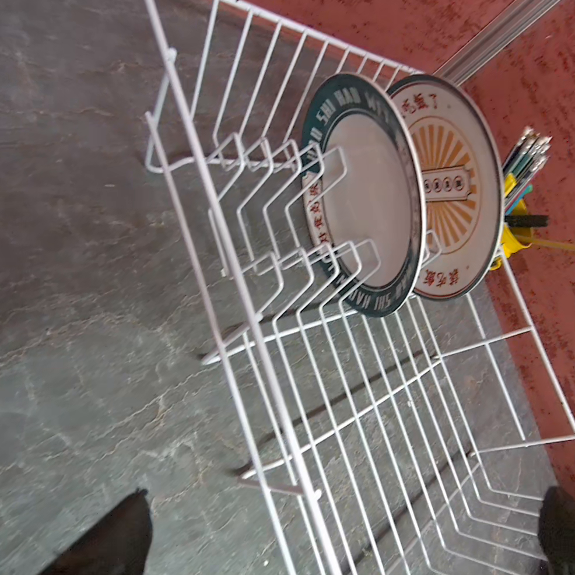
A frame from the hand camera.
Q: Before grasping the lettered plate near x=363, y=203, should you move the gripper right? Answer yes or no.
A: yes
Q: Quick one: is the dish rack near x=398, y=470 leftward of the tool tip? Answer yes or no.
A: no
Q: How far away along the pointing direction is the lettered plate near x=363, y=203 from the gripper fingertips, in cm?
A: ~26.1 cm
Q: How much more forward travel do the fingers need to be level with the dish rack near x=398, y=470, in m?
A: ~0.200 m
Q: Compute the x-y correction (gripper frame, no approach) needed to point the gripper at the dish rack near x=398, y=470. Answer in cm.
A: right by 5.4 cm, down by 22.5 cm
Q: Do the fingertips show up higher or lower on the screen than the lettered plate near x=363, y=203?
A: lower
